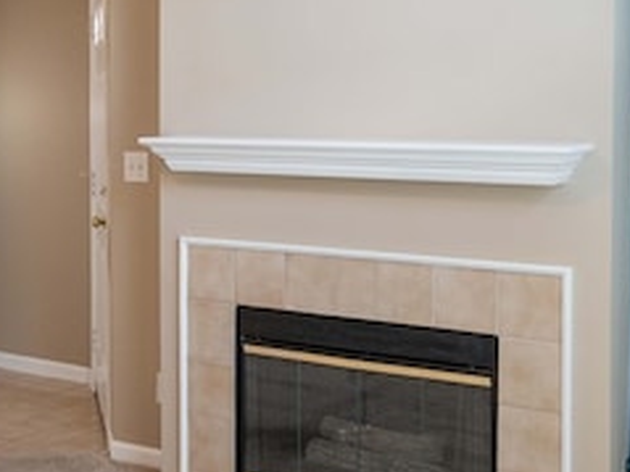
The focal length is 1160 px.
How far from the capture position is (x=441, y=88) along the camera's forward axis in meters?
3.41

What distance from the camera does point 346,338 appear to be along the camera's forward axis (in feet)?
12.0

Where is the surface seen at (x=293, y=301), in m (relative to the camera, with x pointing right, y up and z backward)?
(-0.07, -0.21, -3.74)

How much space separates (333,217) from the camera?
3.64 metres

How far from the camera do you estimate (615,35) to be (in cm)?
318

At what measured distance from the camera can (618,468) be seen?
340cm

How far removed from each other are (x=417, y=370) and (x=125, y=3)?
1.83 metres

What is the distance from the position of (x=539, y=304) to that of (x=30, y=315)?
3.42 m

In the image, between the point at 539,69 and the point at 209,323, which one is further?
the point at 209,323

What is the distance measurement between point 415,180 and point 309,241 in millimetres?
440

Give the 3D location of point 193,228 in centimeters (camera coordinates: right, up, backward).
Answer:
(-41, 3, -390)

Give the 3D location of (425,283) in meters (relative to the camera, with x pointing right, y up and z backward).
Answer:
(0.32, -0.14, -3.51)

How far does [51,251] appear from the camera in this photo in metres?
5.89

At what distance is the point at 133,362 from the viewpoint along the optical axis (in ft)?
14.9

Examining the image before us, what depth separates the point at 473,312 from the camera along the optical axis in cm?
345

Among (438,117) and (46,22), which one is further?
(46,22)

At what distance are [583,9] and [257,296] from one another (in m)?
1.38

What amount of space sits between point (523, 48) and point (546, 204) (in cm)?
44

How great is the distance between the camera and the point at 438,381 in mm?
3532

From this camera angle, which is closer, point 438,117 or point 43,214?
point 438,117

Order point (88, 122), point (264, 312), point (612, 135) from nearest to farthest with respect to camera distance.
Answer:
point (612, 135) → point (264, 312) → point (88, 122)

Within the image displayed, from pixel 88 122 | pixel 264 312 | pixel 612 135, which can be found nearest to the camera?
pixel 612 135

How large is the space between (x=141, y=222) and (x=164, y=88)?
74 cm
